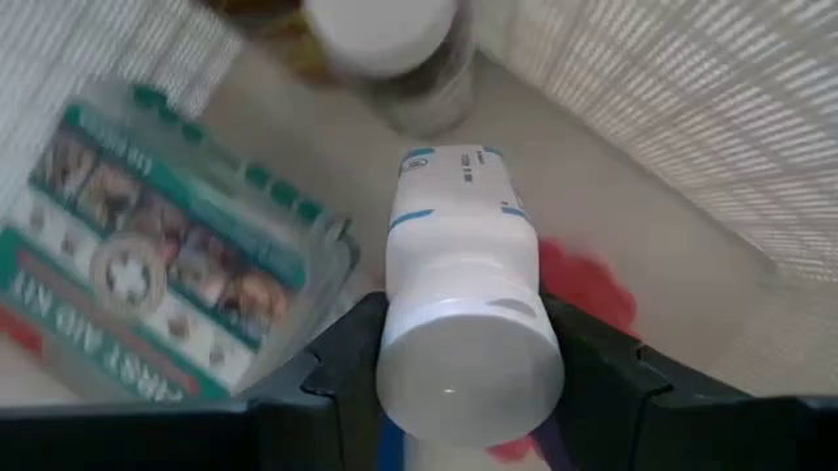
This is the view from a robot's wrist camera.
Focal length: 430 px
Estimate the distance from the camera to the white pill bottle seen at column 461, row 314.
roughly 7.8 cm
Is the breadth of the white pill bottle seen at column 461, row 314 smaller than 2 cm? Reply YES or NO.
NO
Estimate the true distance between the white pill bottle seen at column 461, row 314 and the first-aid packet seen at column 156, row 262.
roughly 15.9 cm
